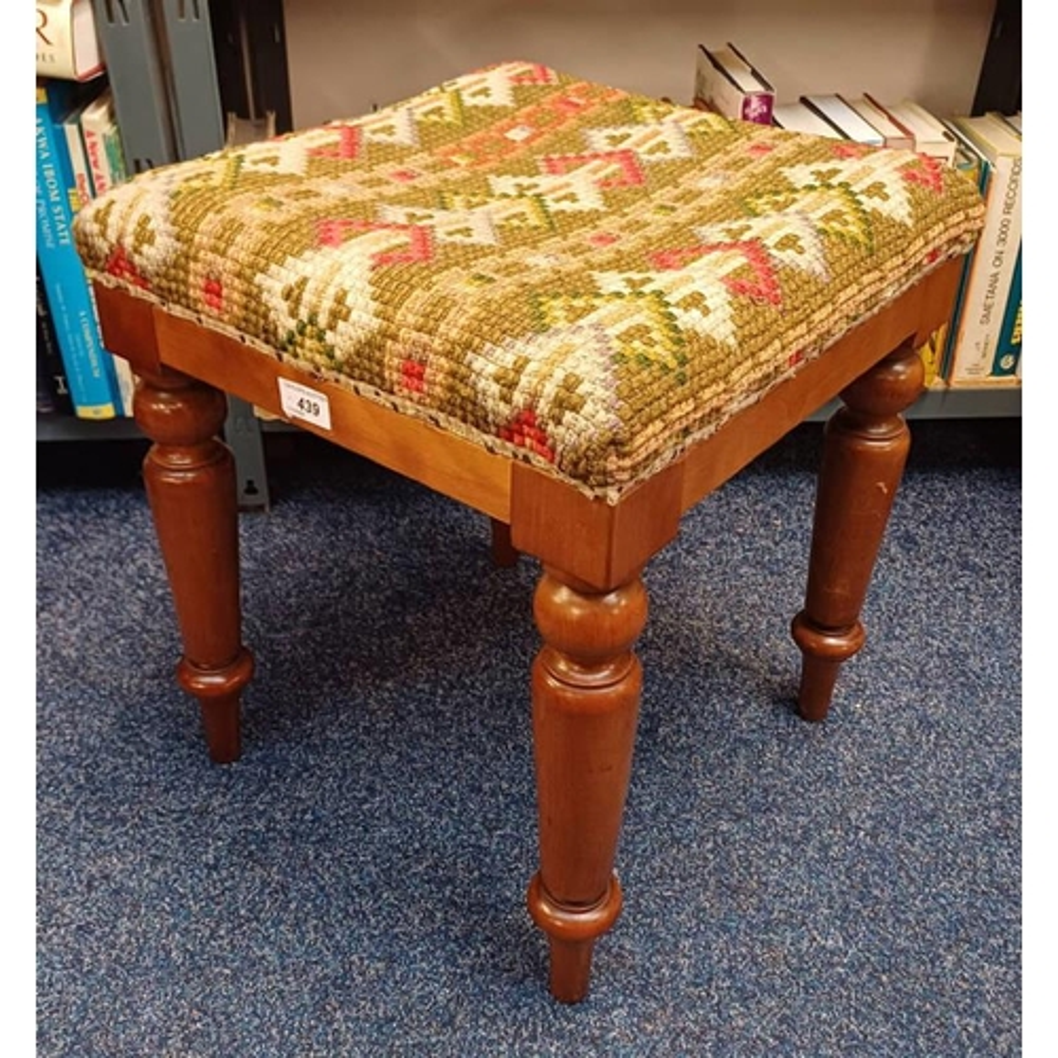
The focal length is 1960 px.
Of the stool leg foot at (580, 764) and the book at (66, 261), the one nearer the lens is the stool leg foot.
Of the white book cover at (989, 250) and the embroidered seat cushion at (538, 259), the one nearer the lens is the embroidered seat cushion.
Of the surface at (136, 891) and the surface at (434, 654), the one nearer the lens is the surface at (136, 891).
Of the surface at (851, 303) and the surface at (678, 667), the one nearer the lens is the surface at (851, 303).
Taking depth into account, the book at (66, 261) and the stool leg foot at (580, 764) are 0.71 meters apart.
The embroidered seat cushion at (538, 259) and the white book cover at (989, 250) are 0.65 meters apart.
